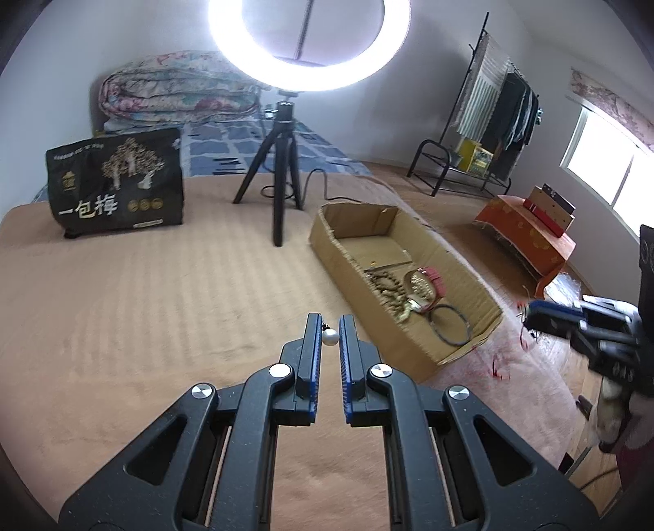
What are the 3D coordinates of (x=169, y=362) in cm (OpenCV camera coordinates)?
(-14.9, 9.8, 18.6)

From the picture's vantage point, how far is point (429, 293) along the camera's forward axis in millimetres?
350

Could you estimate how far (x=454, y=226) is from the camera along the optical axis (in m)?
1.47

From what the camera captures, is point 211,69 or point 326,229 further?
point 211,69

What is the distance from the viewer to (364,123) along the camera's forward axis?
5.642ft

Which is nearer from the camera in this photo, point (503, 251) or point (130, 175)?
point (130, 175)

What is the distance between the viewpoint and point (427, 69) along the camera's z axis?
4.955ft

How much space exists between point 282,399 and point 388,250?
36.6 cm

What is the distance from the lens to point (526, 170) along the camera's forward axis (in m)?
2.18

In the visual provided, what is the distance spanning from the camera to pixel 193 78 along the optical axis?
68.8cm

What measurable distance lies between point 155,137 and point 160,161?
0.04 m

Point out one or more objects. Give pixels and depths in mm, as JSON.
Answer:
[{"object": "tan blanket", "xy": [164, 311], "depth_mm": 225}, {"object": "cardboard box", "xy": [339, 262], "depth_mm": 291}]

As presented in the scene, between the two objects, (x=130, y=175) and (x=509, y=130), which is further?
(x=509, y=130)

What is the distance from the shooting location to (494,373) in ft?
0.88

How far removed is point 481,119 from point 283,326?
225.5cm

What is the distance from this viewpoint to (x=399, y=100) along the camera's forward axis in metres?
1.66

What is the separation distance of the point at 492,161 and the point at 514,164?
0.25 metres

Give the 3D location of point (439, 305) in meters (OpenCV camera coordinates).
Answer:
(0.158, 0.068, 0.331)
